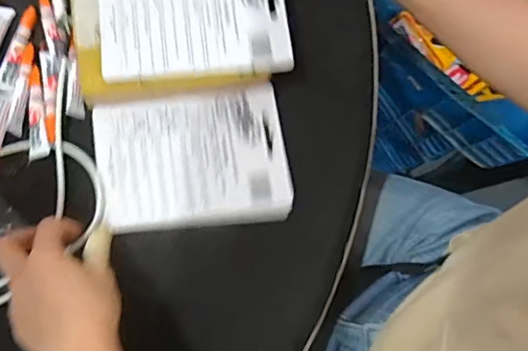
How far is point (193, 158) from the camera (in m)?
0.445
